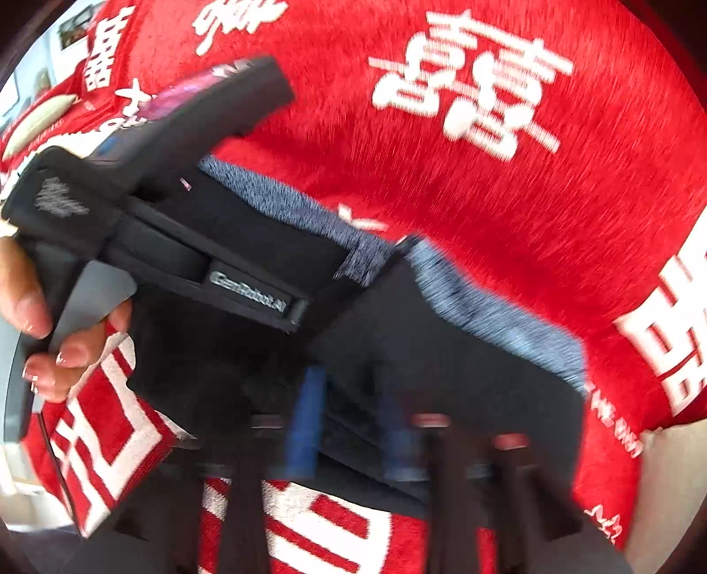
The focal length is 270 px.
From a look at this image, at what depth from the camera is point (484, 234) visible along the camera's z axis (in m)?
0.244

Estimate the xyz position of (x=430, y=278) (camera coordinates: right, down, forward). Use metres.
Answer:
(0.055, -0.014, 0.176)

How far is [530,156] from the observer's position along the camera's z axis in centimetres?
16.7

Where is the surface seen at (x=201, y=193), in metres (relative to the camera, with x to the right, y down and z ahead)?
(-0.147, -0.107, 0.228)

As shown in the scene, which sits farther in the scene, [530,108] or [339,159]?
[339,159]

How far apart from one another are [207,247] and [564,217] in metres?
0.267

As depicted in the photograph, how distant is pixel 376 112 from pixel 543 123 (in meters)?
0.155

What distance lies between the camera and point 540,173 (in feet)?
0.558

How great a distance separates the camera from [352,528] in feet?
0.403

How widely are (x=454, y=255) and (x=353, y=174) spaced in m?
0.141

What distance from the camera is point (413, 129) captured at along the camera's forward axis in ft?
0.687

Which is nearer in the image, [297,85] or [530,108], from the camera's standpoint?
[530,108]

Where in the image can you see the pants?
(464, 366)

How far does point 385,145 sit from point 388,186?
4.6 centimetres

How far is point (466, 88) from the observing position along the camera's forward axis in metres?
0.161

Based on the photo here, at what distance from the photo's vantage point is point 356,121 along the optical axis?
0.754ft

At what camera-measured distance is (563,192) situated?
0.166 meters
